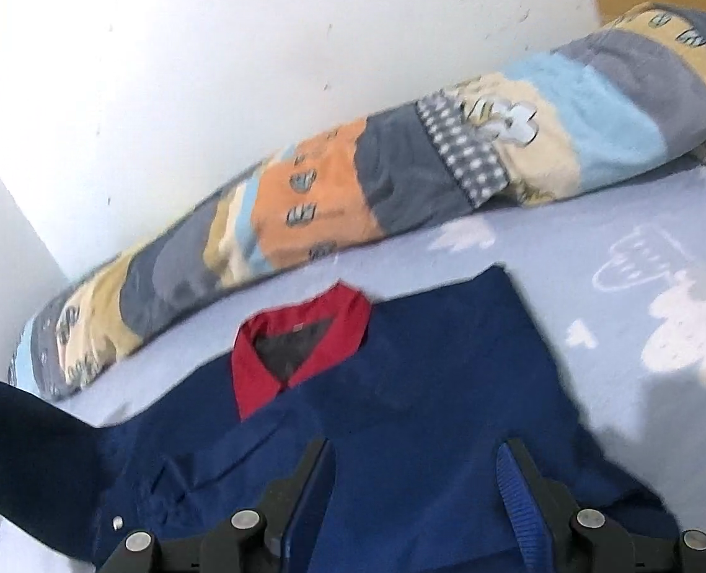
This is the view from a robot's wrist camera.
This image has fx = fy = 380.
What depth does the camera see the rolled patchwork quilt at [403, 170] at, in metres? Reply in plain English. Looking through the camera, the rolled patchwork quilt at [403, 170] is about 0.461 m away.
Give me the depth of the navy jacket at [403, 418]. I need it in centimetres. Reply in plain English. From the viewpoint of this photo, the navy jacket at [403, 418] is 27.2 cm away.
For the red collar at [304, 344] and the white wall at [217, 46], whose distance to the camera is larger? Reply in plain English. Of the two, the red collar at [304, 344] and the white wall at [217, 46], the farther is the white wall.
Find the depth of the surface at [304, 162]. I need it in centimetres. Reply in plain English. The distance from the camera to the surface at [304, 162] is 56.4 cm.
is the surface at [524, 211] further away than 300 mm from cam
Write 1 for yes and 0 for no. 1
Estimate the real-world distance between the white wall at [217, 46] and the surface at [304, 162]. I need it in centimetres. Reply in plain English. The surface at [304, 162] lies at a distance from the white wall at [217, 46] of about 56.6 cm.
